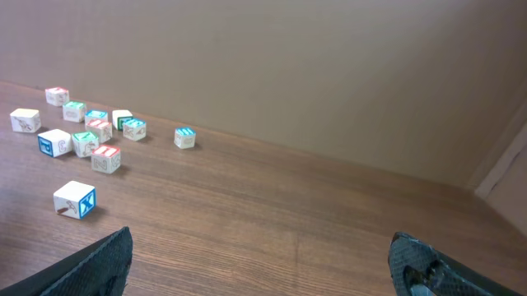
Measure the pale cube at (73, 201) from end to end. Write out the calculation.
Real size: about 3.9 cm
Edge pixels: (70, 216), (79, 182)
Apparent size = sqrt((79 - 70)^2 + (216 - 182)^2) = 35 px
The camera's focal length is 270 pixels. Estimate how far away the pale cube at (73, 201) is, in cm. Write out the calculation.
Distance from the camera = focal length * real size / apparent size = 270 * 3.9 / 35 = 30.1 cm
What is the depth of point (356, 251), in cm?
37.3
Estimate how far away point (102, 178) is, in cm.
38.8
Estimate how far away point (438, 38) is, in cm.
53.4
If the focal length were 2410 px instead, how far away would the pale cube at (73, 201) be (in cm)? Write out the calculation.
Distance from the camera = focal length * real size / apparent size = 2410 * 3.9 / 35 = 268.5 cm
